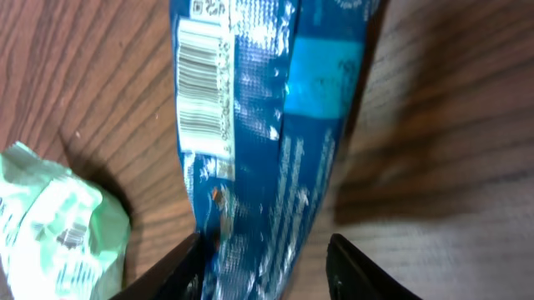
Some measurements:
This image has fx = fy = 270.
> What's the z-distance of the blue wrapper from the camera? Reply in plain English.
The blue wrapper appears at a camera distance of 63 mm.
> Say whether the green snack bag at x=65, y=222 is less than 300 mm from the pincer tips.
yes
> Compute the lateral displacement of the blue wrapper from the center of the fingertips. Reply in plain English.
Measured left/right from the fingertips, the blue wrapper sits 1 mm right.
> Say whether I should move up or down, in my camera's view, to point at the blue wrapper. Reply in plain English.
Judging by the wrist camera, the tool tip reaches alignment with the blue wrapper by moving up.
